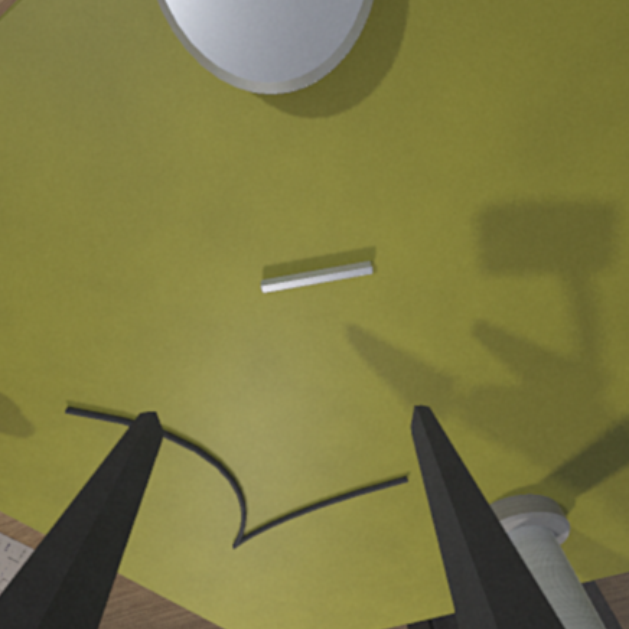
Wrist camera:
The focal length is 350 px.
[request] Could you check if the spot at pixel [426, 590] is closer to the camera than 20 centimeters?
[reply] No
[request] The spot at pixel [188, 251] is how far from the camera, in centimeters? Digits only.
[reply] 21.6
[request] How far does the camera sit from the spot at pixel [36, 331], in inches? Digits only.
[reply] 9.7
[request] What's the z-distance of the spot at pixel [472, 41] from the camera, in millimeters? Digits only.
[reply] 158
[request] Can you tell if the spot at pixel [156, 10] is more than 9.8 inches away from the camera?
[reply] No
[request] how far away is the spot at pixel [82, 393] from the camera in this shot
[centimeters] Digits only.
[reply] 28.1
